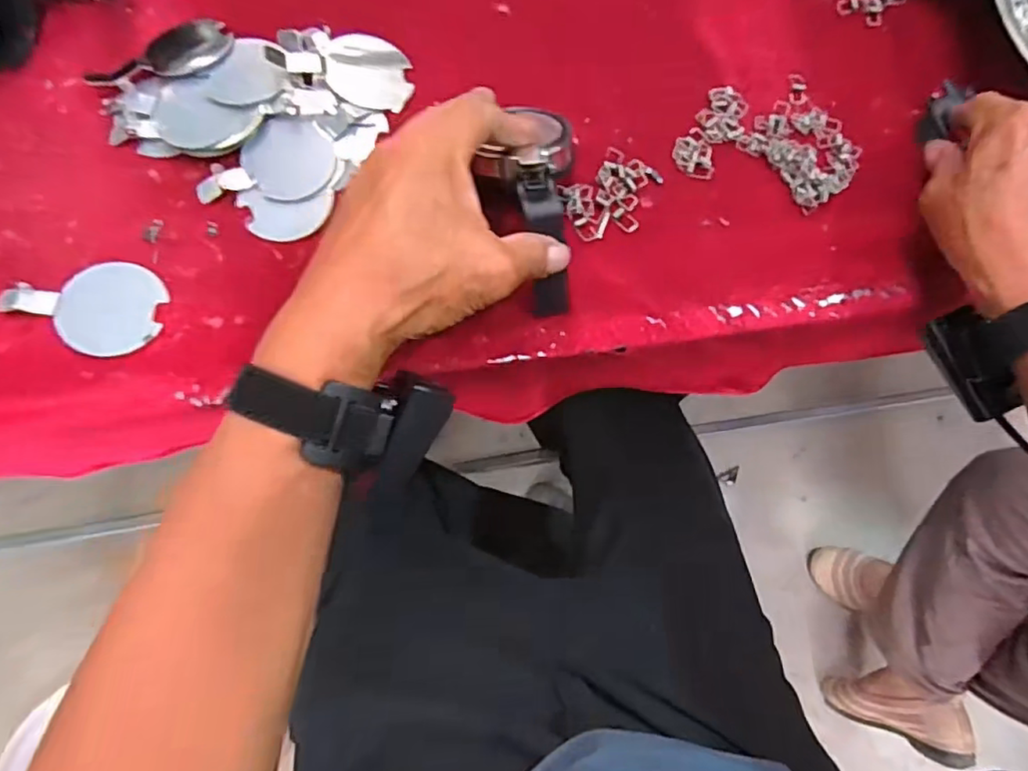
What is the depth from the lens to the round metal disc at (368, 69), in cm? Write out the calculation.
Edge pixels: (324, 67), (411, 67)
True size parallel to the image plane ≈ 5.6 cm
Size in the image = 411 - 324 = 87 px
Focal length ≈ 600 px
Distance = focal length × true size / size in the image = 600 × 5.6 / 87 = 38.6 cm
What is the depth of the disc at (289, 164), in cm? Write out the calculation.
Edge pixels: (239, 160), (338, 160)
True size parallel to the image plane ≈ 6.0 cm
Size in the image = 338 - 239 = 99 px
Distance = focal length × true size / size in the image = 600 × 6.0 / 99 = 36.4 cm
